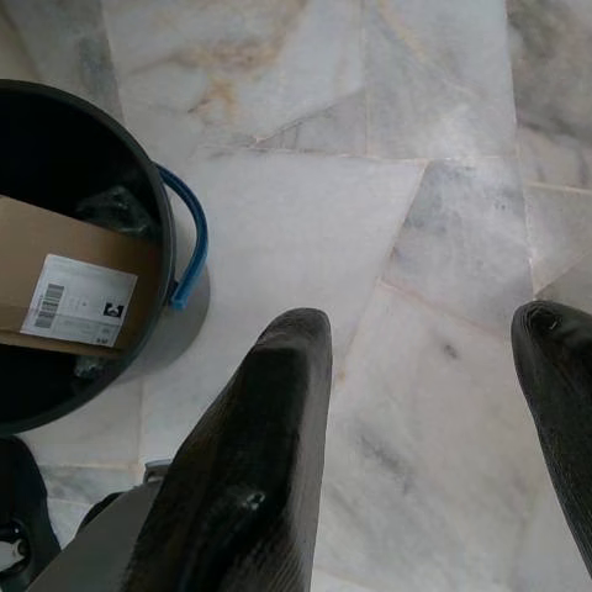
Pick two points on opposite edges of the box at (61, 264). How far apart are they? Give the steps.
Real size ≈ 14.7 cm
Opposite edges: (50, 349), (68, 217)
Size in pixels = √((68 − 50)² + (349 − 217)²) = 133 px
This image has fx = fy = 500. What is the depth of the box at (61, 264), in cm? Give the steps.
Depth = focal length × real size / size in pixels = 500 × 14.7 / 133 = 55.3 cm
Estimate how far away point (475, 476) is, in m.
0.670
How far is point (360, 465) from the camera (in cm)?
66.2
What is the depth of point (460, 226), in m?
0.706
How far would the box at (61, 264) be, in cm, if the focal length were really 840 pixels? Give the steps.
Depth = focal length × real size / size in pixels = 840 × 14.7 / 133 = 92.8 cm
